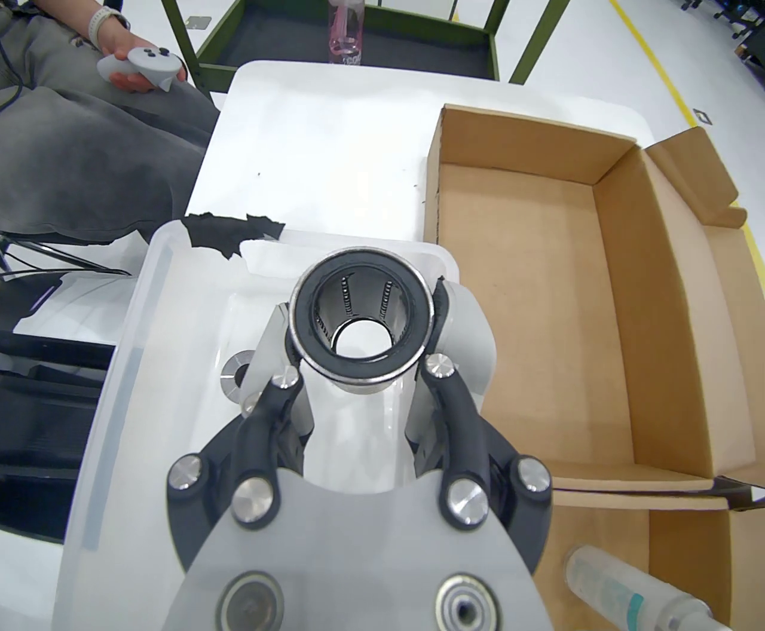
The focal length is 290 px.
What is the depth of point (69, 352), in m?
0.494
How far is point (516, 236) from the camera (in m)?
0.301
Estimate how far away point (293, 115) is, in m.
0.348
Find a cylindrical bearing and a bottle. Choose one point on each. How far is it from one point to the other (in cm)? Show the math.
Cylindrical bearing: at (363, 366), depth: about 9.8 cm
Bottle: at (621, 588), depth: about 15.7 cm
Gap across the image: about 23.0 cm
Depth gap = 15.7 - 9.8 = 5.9 cm
Straight-line distance = sqrt(gap across the image^2 + depth gap^2) = sqrt(23.0^2 + 5.9^2) = 23.7 cm
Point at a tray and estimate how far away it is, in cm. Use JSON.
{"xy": [120, 359], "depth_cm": 15.5}
